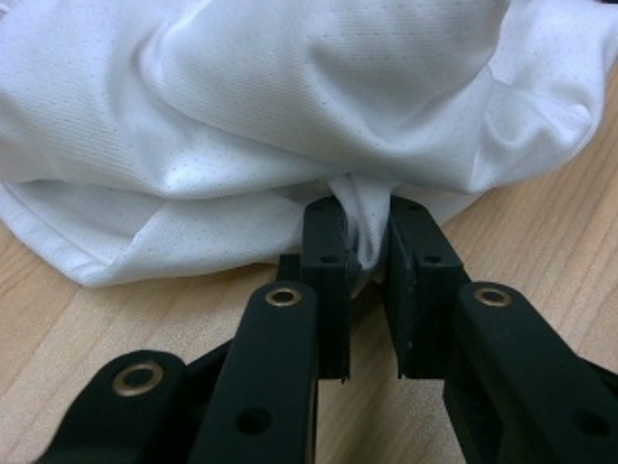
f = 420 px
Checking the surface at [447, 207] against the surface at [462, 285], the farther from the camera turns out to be the surface at [447, 207].
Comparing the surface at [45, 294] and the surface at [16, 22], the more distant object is the surface at [45, 294].
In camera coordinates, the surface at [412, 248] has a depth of 3.0 in.
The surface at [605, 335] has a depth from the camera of 3.9 in.
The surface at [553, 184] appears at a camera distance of 4.7 in.
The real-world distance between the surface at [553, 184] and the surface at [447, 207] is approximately 1.5 in.
